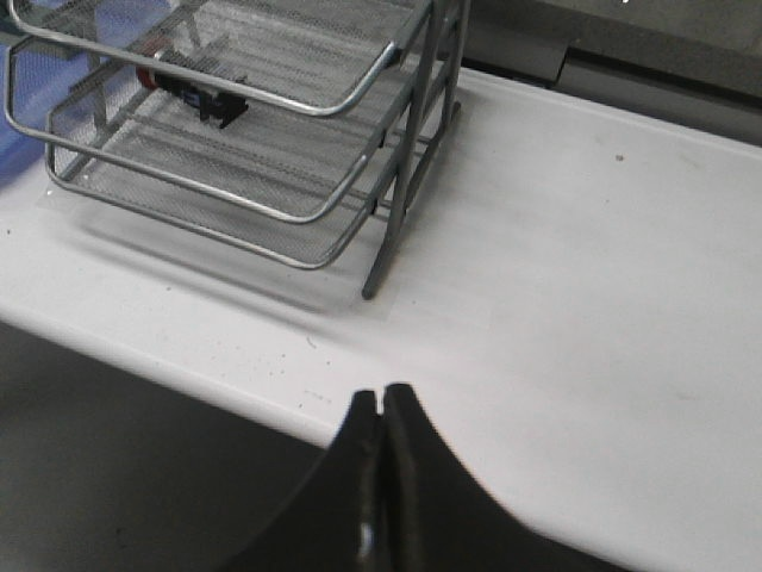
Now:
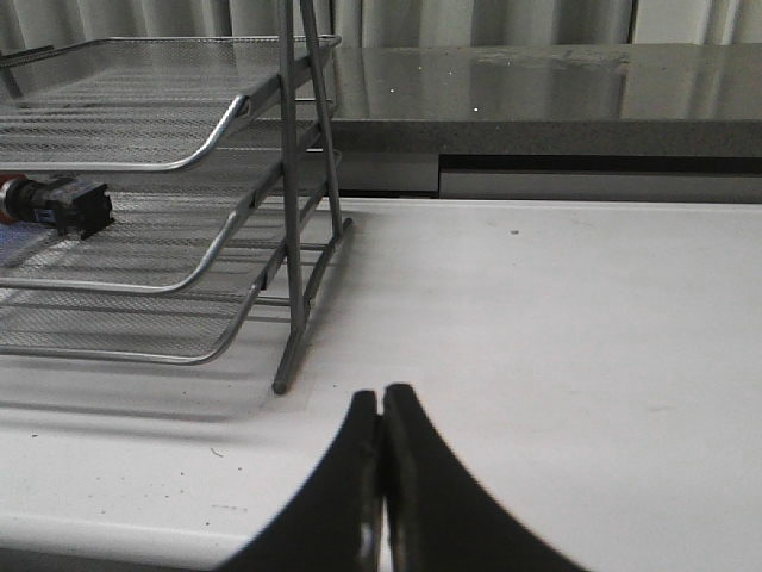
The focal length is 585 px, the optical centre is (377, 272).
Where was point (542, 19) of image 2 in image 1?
out of view
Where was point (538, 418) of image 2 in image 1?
[580, 379]
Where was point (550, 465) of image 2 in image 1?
[577, 425]
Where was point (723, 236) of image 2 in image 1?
out of view
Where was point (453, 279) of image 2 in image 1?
[543, 205]
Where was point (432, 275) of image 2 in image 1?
[524, 195]
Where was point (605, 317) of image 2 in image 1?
[674, 286]
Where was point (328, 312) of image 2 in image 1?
[419, 218]
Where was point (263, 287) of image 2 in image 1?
[373, 210]
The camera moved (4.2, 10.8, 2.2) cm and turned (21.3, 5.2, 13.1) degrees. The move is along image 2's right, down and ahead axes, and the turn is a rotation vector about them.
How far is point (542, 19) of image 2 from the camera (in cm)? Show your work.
In image 1: out of view, so can't triangulate
Estimated depth: about 121.3 cm
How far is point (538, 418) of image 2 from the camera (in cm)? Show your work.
In image 1: (580, 379)
Lens distortion: small
With the camera's turn undone = (580, 379) rotated by (-21.3, -5.2, -13.1) degrees = (592, 571)
Disparity in y = 571 - 418 = 153 px
Pixels from centre = 571 - 272 = 299 px
Depth = (focal length * move down - pixels from centre * move ahead) / disparity = (585 * 10.8 - 299 * 2.2) / 153 = (6318 - 657.8) / 153 = 5660.2 / 153 = 37.0 cm
